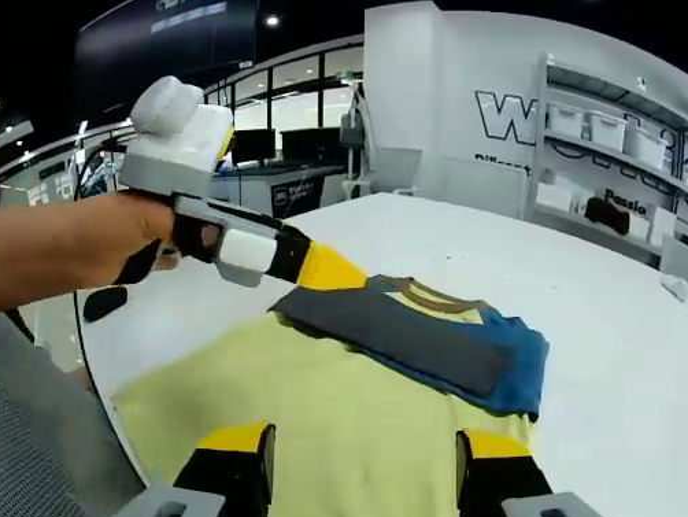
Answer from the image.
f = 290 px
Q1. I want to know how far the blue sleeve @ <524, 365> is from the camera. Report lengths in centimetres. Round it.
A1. 25 centimetres

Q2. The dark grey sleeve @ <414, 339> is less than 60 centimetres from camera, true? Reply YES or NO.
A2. YES

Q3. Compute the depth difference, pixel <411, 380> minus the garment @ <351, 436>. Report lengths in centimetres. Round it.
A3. 6 centimetres

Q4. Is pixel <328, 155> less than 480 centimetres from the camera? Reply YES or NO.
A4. YES

